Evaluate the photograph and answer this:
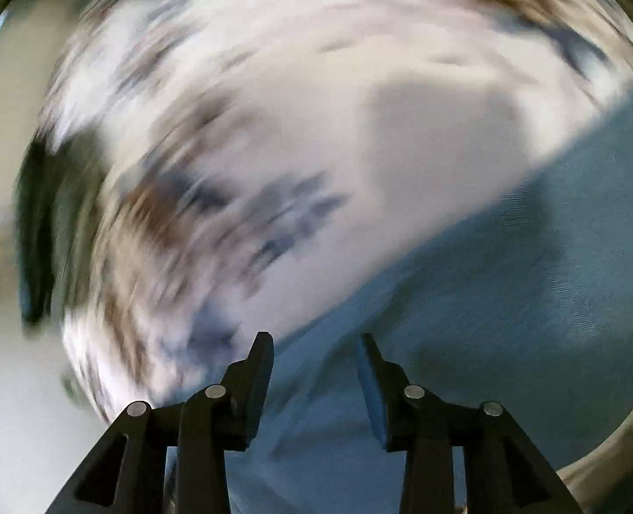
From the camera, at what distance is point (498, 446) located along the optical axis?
46 millimetres

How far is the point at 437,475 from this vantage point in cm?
4.1

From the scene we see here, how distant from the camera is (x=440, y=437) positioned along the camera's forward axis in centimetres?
5.3

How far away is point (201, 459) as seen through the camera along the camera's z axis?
46mm
